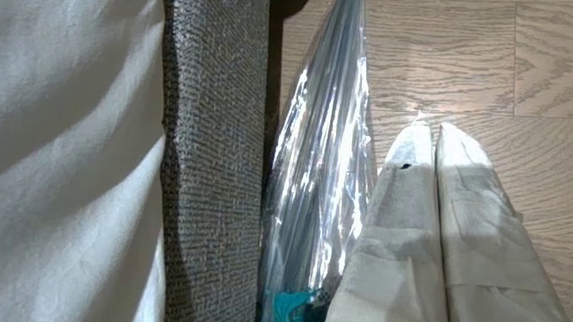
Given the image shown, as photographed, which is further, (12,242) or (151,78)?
(151,78)

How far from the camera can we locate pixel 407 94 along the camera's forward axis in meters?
0.619

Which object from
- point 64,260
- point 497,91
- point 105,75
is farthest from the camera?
point 497,91

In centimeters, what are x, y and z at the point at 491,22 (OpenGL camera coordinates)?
(23.3, 15.8, -60.7)

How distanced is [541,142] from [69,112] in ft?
1.675

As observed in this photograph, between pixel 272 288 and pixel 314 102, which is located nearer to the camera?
pixel 272 288

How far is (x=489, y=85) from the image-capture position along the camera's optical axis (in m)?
0.601

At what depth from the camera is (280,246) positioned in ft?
1.832

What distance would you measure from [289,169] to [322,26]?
17.1 centimetres

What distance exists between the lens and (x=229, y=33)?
40.0 cm

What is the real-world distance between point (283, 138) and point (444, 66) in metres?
0.199

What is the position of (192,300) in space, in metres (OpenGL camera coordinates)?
(-0.054, -0.084, -0.346)

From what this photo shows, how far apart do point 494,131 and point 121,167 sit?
17.69 inches

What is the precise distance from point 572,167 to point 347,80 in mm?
267

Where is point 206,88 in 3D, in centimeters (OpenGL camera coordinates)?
(-4.8, 4.4, -35.8)

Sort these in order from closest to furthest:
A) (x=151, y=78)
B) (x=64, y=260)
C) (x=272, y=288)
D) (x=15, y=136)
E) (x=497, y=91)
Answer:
(x=15, y=136) → (x=64, y=260) → (x=151, y=78) → (x=272, y=288) → (x=497, y=91)

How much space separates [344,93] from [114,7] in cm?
37.6

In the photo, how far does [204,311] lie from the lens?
14.27 inches

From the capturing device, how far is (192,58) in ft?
1.108

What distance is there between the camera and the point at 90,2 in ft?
0.778

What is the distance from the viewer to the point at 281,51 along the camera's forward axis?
65.6 centimetres

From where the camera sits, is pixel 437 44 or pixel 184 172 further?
pixel 437 44

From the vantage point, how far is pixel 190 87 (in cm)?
33.7
